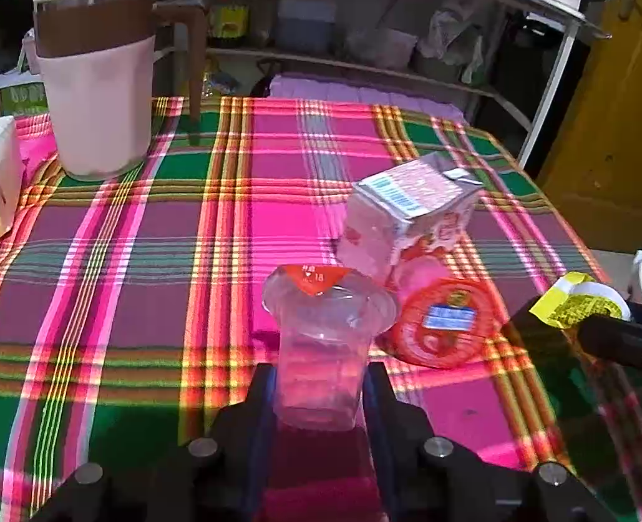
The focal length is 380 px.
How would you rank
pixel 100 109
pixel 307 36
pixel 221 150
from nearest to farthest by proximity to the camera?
pixel 100 109, pixel 221 150, pixel 307 36

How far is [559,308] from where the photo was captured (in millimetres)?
160

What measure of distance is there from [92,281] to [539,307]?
228 millimetres

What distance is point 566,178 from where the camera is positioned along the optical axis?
0.972 metres

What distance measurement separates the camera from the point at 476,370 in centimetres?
17.0

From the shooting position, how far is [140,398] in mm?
137

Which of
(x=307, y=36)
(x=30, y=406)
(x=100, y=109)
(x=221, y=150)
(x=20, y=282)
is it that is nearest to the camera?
(x=30, y=406)

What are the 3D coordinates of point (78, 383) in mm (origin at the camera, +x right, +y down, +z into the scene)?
(-104, 51, 134)

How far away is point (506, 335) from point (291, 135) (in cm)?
23.0

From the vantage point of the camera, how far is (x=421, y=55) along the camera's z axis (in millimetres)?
986

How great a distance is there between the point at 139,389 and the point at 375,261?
123mm

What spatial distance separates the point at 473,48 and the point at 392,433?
1181mm

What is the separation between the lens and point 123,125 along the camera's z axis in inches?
8.71

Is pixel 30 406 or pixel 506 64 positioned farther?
pixel 506 64

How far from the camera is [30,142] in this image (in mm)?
263

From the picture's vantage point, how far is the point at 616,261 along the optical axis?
121.0 cm

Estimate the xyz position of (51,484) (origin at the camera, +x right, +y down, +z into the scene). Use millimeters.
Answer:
(-103, 83, 100)

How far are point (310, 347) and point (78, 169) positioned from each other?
223 millimetres

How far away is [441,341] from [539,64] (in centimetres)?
121.7

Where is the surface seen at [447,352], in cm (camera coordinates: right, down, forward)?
(5.7, 4.1, 16.2)

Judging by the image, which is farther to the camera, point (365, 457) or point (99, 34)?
point (99, 34)

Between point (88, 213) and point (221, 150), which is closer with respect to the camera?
point (88, 213)

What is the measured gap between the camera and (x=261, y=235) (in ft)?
0.709
